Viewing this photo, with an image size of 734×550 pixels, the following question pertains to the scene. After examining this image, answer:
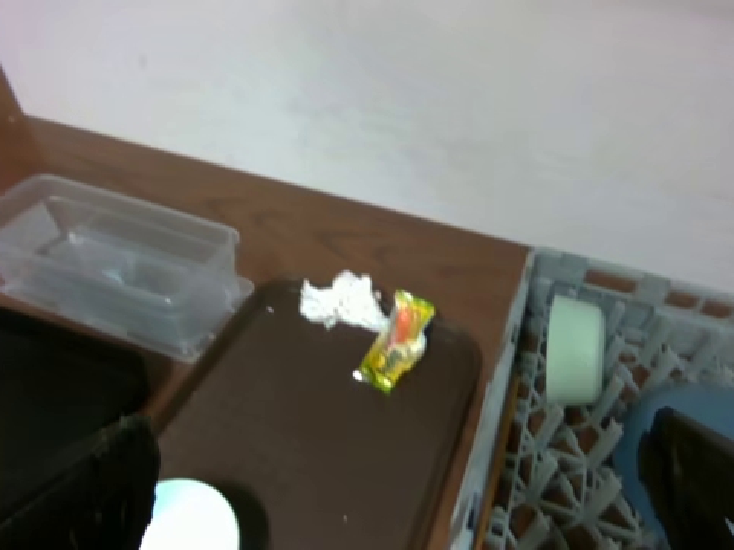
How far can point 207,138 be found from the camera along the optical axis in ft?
2.81

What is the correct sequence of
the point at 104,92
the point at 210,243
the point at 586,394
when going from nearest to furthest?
the point at 586,394
the point at 210,243
the point at 104,92

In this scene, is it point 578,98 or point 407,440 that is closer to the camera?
point 407,440

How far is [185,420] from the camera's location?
20.93 inches

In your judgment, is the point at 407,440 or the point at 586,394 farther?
the point at 407,440

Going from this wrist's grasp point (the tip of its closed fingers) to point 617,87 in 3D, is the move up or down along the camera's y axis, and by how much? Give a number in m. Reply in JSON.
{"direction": "up", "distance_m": 0.250}

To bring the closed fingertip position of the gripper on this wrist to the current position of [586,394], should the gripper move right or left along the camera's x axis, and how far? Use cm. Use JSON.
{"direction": "right", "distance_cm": 20.2}

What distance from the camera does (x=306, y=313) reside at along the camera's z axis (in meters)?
0.63

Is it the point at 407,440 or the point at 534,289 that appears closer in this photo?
the point at 407,440

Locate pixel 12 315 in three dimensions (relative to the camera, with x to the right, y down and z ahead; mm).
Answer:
(-416, 48, 602)

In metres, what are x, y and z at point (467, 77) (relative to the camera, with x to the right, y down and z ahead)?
(0.126, -0.247, 0.611)

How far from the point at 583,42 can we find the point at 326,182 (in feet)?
1.40

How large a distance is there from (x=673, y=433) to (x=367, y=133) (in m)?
0.68

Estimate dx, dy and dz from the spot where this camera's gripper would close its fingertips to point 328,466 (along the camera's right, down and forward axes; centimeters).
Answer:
(-4.3, 15.6, 40.1)

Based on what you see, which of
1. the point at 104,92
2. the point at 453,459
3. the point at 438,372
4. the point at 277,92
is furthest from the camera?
the point at 104,92

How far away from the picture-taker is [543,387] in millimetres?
554

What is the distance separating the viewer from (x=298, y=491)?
0.48m

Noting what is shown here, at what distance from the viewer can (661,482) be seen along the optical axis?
87 mm

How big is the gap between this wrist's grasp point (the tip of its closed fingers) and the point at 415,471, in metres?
0.43

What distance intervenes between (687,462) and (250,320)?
586 millimetres

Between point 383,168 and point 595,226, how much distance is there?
0.32 m

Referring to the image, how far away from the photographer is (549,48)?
55.3 cm

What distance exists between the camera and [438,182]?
0.73 meters

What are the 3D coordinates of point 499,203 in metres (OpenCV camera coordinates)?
(0.193, -0.103, 0.711)

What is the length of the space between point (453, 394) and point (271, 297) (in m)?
0.27

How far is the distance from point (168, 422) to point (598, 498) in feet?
1.39

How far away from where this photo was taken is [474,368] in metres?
0.57
